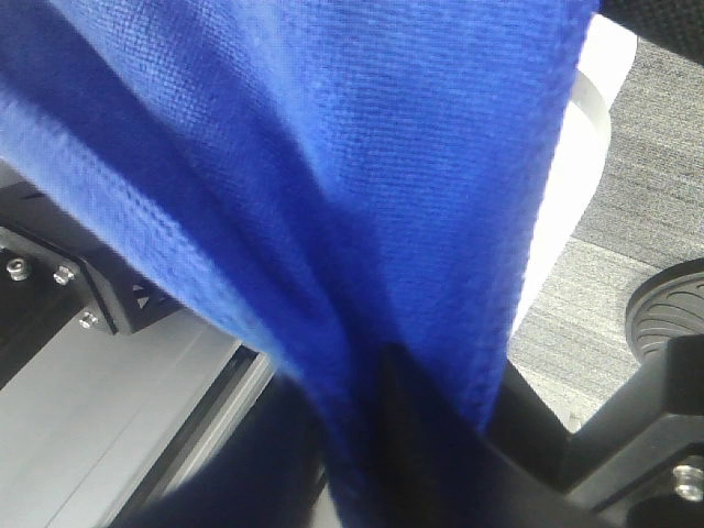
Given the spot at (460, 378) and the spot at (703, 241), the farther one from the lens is the spot at (703, 241).
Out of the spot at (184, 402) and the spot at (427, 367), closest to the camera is the spot at (427, 367).
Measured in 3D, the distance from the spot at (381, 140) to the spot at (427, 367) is 45 millimetres.
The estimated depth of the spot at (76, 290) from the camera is 262 millimetres.
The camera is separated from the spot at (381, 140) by 101 millimetres.
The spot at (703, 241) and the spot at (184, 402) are 955 millimetres apart.
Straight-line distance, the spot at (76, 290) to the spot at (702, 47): 258 millimetres.
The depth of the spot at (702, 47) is 110 millimetres.
